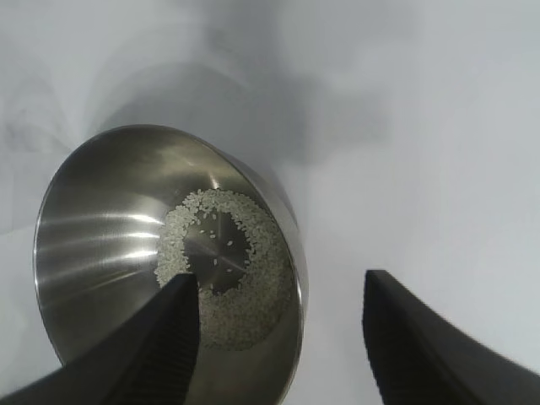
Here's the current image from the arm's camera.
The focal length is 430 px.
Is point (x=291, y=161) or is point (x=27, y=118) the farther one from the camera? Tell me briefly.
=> Point (x=27, y=118) is deeper.
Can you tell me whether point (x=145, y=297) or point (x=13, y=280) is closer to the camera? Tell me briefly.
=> The nearer one is point (x=145, y=297).
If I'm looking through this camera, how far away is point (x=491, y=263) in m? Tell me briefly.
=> Close to 0.256 m.
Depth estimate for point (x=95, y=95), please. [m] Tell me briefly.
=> Its depth is about 0.347 m.
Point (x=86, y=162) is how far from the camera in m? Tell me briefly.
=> 0.253 m or so.
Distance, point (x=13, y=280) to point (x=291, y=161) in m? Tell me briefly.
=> That's roughly 0.267 m.
